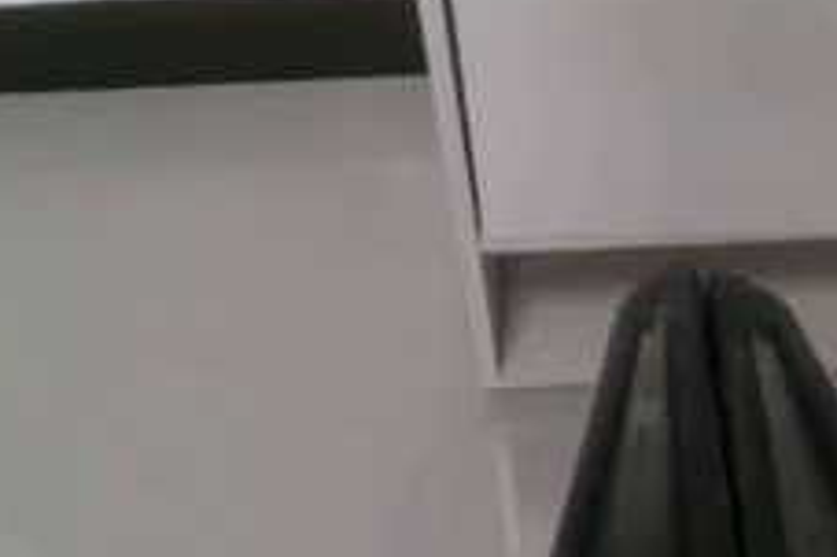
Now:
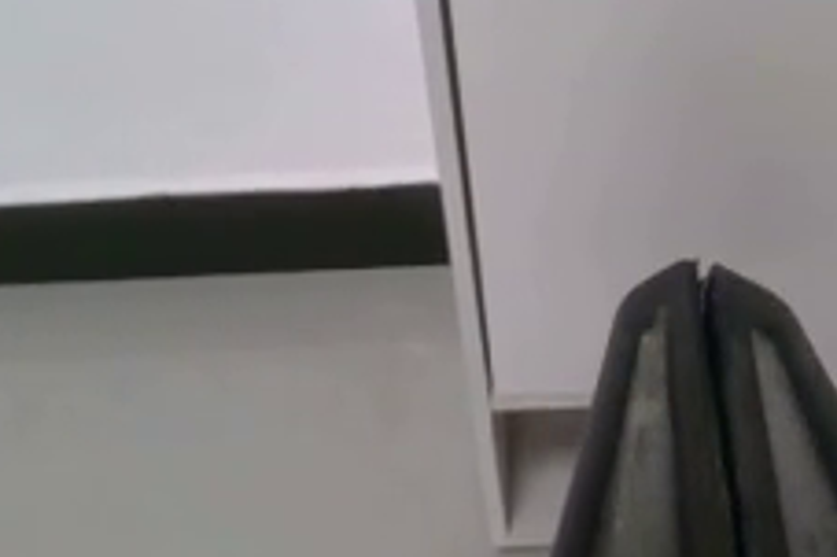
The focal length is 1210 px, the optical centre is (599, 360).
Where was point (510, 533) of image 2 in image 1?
[502, 374]
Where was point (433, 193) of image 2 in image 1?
[410, 2]
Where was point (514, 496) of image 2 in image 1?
[506, 337]
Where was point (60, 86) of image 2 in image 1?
out of view
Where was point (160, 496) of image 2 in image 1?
[128, 332]
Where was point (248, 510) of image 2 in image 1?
[223, 348]
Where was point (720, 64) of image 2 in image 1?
out of view
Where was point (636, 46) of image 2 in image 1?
out of view
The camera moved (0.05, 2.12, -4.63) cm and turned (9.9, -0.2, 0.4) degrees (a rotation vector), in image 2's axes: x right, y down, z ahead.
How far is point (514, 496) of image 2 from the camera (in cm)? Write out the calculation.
In image 1: (506, 337)
Lens distortion: small
Corrected for the turn = (506, 337) rotated by (-9.9, 0.2, -0.4) degrees = (510, 548)
Shift in y = 548 - 496 = 52 px
Pixels from centre = 548 - 360 = 188 px
Depth = (focal length * move down - pixels from centre * move ahead) / shift = (1210 * 2.12 - 188 * (-4.63)) / 52 = (2565.2 - (-870.44)) / 52 = 3435.64 / 52 = 66.1 cm
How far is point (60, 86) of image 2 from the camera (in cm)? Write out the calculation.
In image 1: out of view, so can't triangulate
Depth ≈ 70.6 cm
